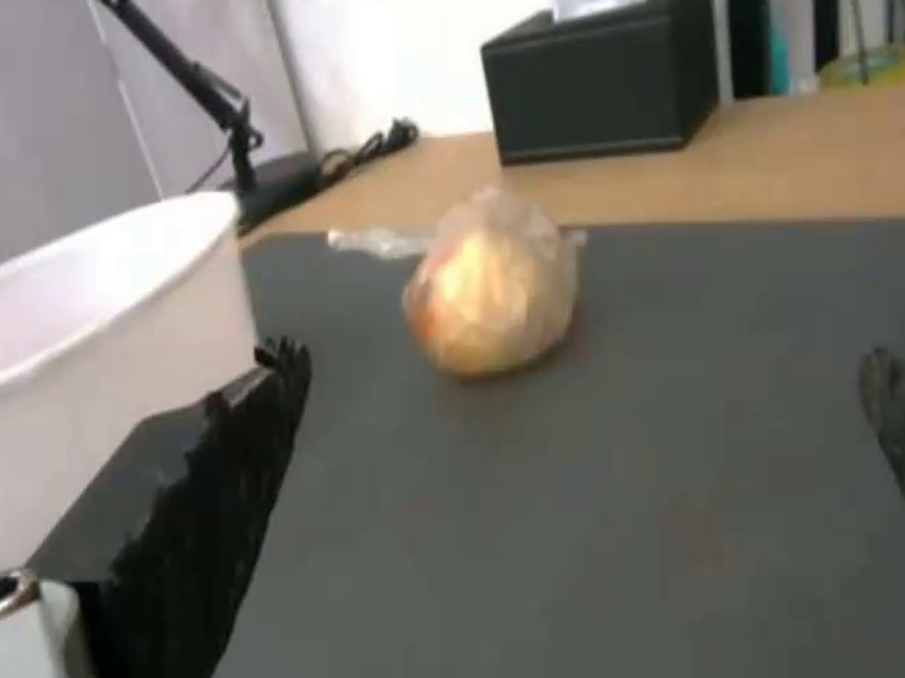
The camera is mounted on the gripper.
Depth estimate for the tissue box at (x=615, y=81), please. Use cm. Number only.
60.0
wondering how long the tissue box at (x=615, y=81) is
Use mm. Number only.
223
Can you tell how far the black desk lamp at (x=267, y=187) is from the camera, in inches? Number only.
31.5
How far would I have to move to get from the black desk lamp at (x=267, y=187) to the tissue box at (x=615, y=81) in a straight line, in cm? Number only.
44.3
